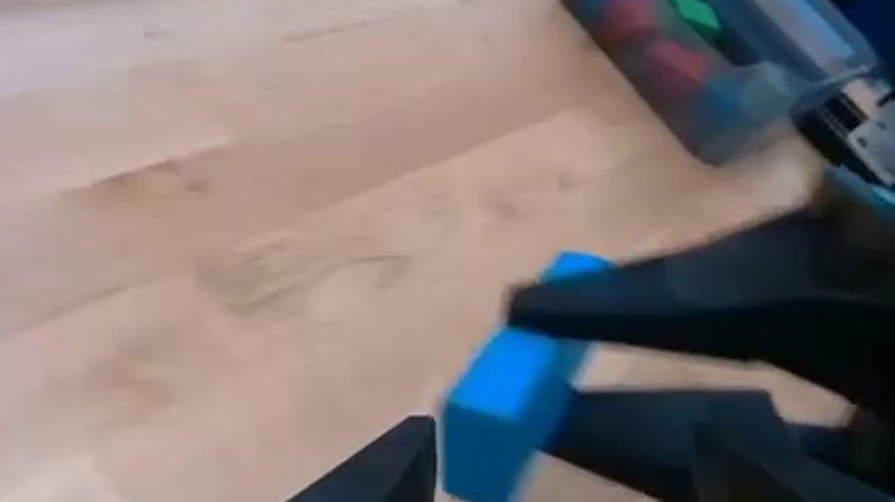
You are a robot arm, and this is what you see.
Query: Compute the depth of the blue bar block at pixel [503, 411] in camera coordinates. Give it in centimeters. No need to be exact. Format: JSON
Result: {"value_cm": 12}
